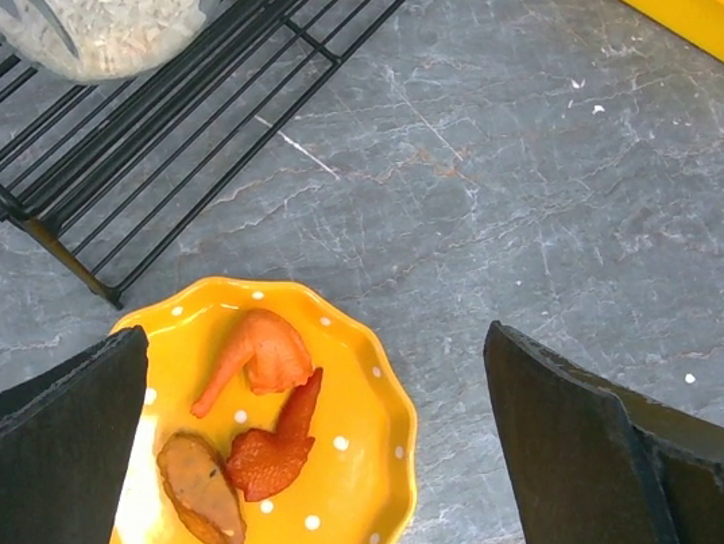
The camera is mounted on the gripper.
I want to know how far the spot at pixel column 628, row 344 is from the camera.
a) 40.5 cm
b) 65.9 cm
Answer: a
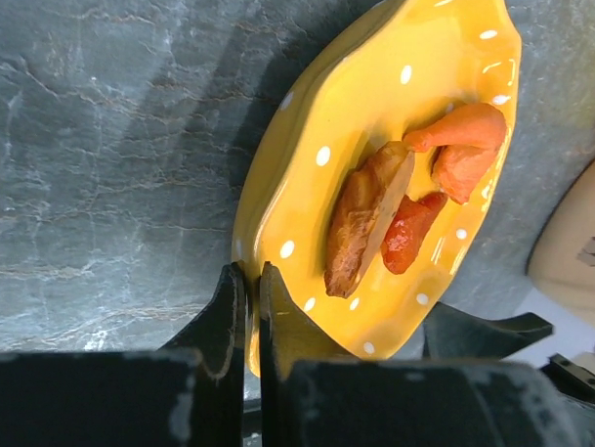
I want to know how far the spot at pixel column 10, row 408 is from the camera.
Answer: 2.9 cm
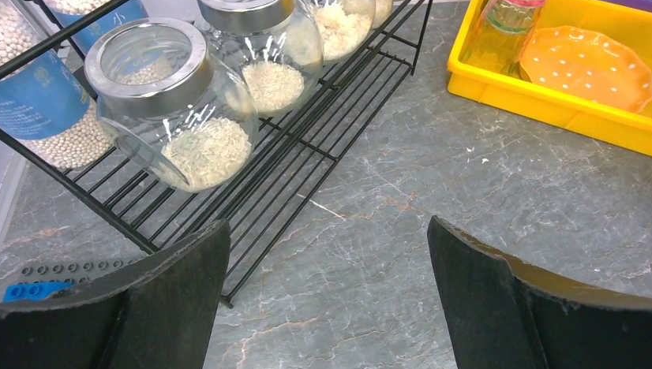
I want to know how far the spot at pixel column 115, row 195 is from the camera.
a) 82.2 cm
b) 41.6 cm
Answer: b
